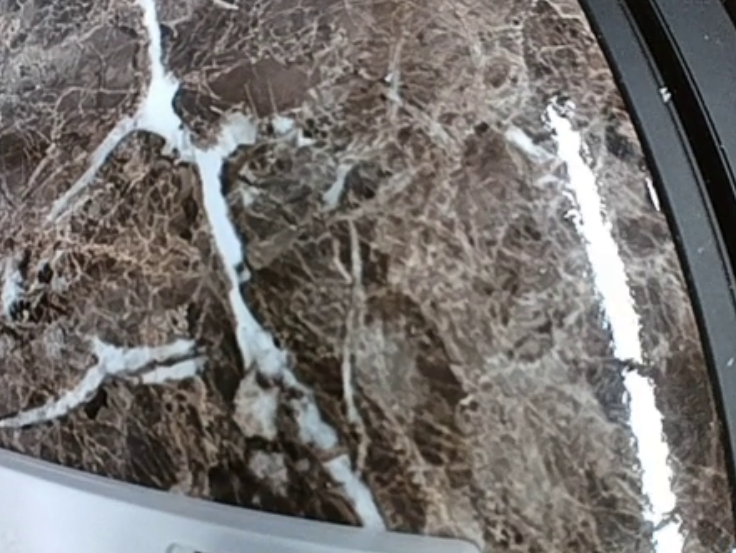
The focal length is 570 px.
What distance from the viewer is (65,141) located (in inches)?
5.82

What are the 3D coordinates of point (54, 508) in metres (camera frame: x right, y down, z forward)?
(-0.068, 0.049, 0.104)

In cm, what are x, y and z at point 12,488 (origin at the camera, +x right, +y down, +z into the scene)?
(-8.1, 4.7, 10.6)

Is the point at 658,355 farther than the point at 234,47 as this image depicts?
No

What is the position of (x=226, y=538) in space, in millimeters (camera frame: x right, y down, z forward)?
(-27, 49, 98)

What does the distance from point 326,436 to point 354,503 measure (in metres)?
0.016

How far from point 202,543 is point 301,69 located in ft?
0.361

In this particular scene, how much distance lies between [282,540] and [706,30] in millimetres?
152

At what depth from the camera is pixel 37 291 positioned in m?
0.140

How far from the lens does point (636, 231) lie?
114 millimetres

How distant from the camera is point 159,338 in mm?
130

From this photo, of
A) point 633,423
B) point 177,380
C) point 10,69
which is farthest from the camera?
point 10,69

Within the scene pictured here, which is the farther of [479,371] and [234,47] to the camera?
[234,47]

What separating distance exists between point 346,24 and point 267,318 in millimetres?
76

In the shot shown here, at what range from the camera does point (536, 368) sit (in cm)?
11.3

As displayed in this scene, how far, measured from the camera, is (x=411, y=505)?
0.367 feet

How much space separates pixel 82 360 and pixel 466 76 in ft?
0.385

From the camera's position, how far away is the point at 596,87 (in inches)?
4.78

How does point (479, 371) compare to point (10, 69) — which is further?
point (10, 69)

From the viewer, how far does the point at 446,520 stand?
0.360ft

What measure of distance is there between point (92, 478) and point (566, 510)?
10.3 cm

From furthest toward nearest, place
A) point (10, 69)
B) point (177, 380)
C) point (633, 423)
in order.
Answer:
point (10, 69)
point (177, 380)
point (633, 423)

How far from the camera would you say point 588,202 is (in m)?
0.117
